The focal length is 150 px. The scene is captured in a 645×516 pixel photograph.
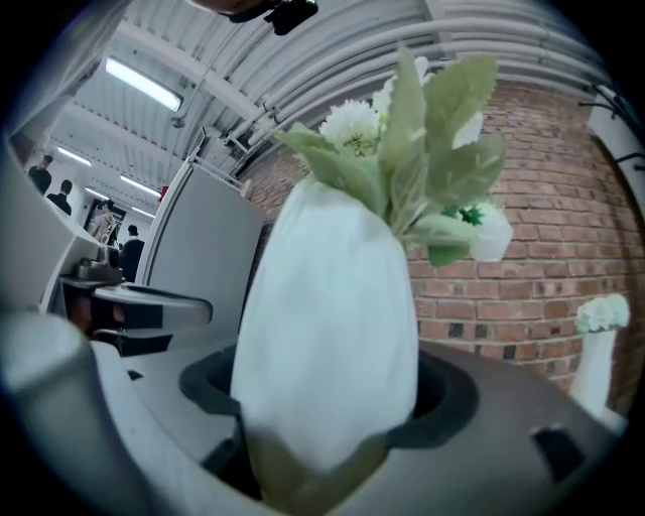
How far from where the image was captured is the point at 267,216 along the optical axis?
3.365 ft

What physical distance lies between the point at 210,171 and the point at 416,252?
1.613m

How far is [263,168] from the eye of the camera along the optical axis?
143.6 centimetres

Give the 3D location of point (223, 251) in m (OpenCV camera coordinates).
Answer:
(-0.508, -0.029, 0.688)

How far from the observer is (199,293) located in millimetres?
584

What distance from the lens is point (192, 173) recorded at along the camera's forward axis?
523mm

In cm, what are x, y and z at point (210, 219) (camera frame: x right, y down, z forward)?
(-54.7, -18.3, 62.2)

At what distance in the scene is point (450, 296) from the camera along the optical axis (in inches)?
13.86

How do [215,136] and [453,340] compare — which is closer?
[453,340]

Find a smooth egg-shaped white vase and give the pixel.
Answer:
(329, 333)

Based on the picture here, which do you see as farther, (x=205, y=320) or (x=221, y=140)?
(x=221, y=140)

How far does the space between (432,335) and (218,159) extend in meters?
2.673

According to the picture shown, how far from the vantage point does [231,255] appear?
72.6 centimetres

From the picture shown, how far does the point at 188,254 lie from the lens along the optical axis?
1.798 ft

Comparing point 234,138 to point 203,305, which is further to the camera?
point 234,138

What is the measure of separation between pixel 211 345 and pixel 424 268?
3.280ft

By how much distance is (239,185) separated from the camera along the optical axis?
1285mm

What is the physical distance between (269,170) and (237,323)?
4.373 feet
